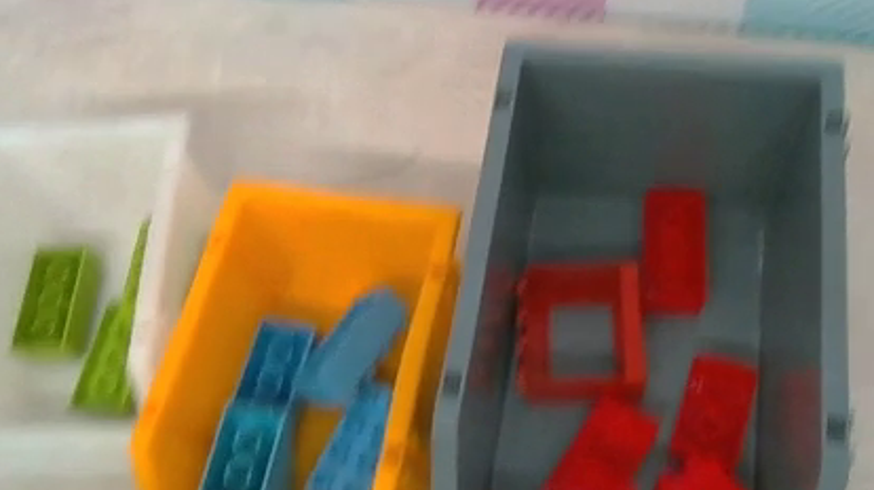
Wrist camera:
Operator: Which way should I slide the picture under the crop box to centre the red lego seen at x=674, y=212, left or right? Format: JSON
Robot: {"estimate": "left"}
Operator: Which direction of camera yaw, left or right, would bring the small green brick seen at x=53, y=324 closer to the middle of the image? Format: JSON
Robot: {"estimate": "left"}
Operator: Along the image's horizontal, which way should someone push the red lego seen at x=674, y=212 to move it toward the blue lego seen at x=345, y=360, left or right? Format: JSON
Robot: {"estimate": "left"}
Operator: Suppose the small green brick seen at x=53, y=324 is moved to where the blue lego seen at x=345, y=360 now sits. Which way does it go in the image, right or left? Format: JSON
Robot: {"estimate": "right"}
